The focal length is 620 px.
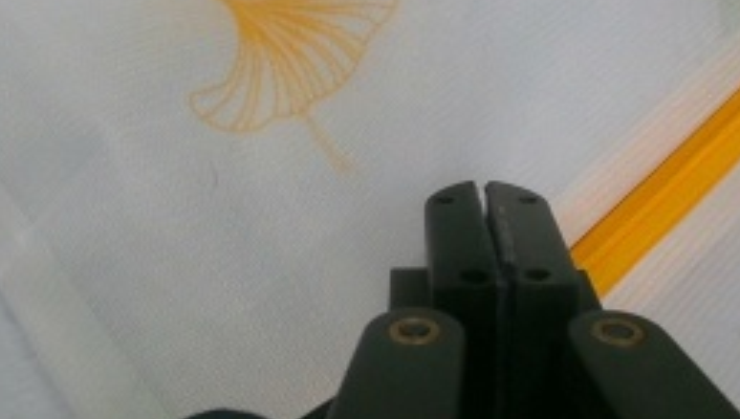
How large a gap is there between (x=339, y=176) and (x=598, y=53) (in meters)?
0.058

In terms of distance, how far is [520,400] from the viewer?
3.07 inches

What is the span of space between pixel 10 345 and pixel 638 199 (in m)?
0.116

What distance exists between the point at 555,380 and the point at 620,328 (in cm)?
1.1

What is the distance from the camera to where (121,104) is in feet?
0.406

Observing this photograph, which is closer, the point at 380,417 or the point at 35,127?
the point at 380,417

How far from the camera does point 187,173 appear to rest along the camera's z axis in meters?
0.119

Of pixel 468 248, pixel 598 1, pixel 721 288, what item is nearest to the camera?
pixel 468 248

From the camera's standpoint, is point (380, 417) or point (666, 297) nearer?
point (380, 417)

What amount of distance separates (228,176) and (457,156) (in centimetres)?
4.3

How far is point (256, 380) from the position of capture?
107 mm

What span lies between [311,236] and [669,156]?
7.1 cm

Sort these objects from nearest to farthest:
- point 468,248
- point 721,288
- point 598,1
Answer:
1. point 468,248
2. point 721,288
3. point 598,1

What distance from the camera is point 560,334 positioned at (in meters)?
0.076

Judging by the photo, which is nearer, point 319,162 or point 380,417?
point 380,417

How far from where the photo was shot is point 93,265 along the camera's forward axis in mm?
115

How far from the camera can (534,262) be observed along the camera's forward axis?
0.260 ft

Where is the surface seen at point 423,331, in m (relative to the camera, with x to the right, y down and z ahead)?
(0.006, 0.015, 0.074)

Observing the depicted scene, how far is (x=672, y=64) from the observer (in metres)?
0.124

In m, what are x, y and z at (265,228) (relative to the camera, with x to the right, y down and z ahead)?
(-0.018, 0.004, 0.115)

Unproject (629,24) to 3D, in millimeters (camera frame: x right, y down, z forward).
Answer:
(54, -38, 126)

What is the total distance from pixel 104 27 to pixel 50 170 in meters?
0.030

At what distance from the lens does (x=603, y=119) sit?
0.121 meters
